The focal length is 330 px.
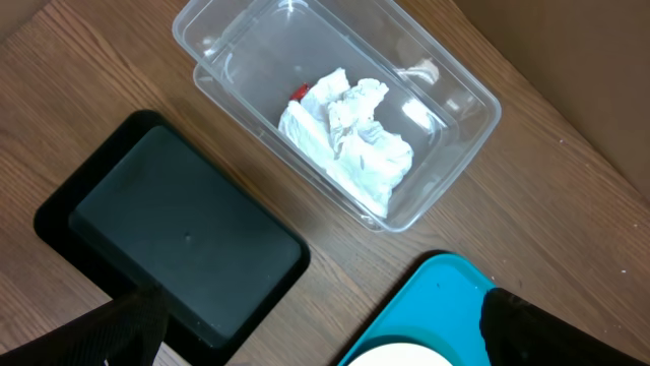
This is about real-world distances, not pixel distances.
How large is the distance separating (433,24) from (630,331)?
51.8 centimetres

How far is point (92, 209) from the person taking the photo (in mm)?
397

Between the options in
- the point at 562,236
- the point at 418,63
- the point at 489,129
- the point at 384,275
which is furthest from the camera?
the point at 562,236

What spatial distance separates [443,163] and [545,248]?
221 millimetres

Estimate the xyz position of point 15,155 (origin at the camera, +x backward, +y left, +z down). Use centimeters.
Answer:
(-39.3, 37.5, -3.5)

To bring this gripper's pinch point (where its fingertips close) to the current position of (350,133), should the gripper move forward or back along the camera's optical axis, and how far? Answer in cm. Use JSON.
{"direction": "forward", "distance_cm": 27.6}

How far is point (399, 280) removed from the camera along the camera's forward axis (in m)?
0.434

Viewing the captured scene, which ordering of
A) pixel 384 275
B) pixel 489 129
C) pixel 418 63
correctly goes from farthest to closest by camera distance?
pixel 384 275
pixel 418 63
pixel 489 129

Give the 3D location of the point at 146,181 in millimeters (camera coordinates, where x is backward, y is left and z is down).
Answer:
(-406, 223, -3)

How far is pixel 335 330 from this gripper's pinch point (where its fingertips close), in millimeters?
361

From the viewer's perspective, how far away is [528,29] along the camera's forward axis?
0.416 metres

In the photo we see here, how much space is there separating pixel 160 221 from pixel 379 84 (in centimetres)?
32.6

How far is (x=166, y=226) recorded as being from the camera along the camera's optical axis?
0.405 metres

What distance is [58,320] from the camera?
1.270ft

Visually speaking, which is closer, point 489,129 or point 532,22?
point 489,129

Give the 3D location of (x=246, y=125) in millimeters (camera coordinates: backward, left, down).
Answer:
(-423, 103, -75)

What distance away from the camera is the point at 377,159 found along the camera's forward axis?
0.382 metres

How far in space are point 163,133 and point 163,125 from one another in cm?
1.0

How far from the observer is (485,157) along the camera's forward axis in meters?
0.459

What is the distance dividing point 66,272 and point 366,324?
0.372 m

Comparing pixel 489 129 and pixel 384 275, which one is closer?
pixel 489 129

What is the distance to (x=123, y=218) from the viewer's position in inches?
15.77

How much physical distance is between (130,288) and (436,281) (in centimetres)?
38.4

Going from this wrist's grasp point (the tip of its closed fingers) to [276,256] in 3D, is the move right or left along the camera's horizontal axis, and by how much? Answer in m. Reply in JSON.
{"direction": "left", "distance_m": 0.062}

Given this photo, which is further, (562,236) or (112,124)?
(562,236)

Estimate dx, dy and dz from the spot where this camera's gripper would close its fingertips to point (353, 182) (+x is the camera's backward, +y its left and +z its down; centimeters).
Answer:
(-27.4, -3.1, -3.5)

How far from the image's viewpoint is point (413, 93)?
0.446 m
